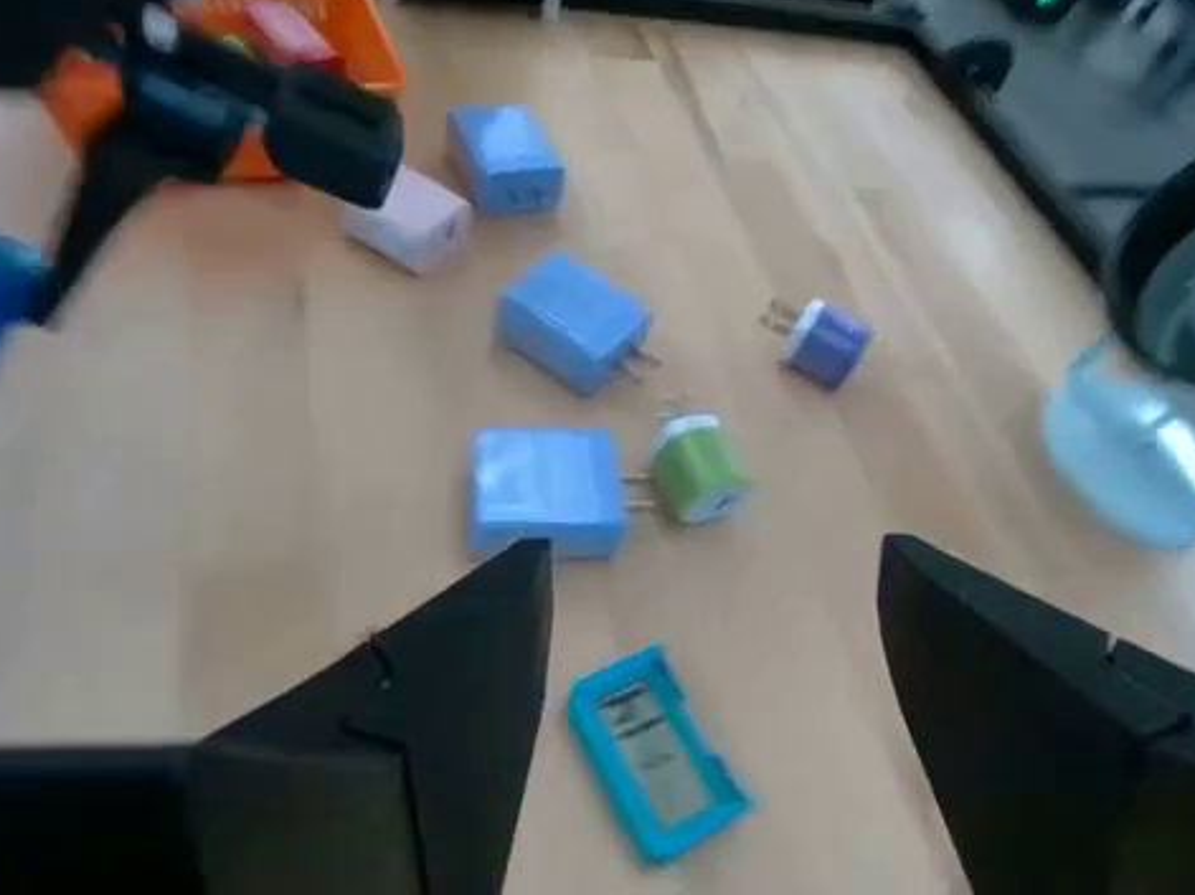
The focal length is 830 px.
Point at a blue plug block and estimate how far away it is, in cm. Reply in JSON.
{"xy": [511, 163], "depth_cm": 41.4}
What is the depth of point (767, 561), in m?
0.34
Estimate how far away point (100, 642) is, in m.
0.26
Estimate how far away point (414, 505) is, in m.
0.32
